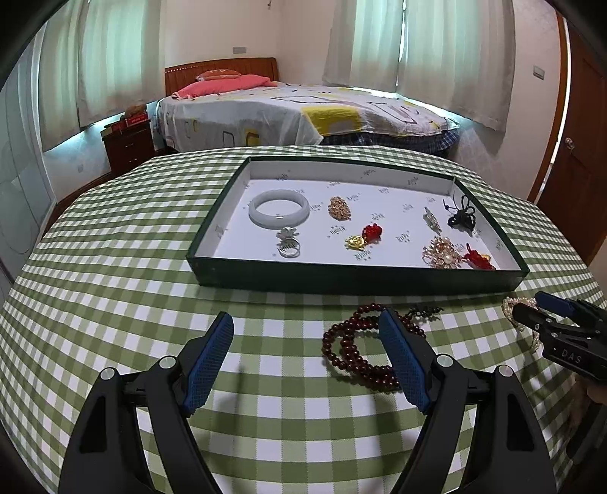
From the spot at [466, 88], how far is the spot at [136, 326], in centimeters? Just the number.
189.5
Report the point-to-point distance between the spot at [301, 117] and the spot at [406, 83]. In centimeters, please. Just the number.
145.6
What's the camera depth reading for the spot at [208, 183], in centimeters? Just the number.
32.1
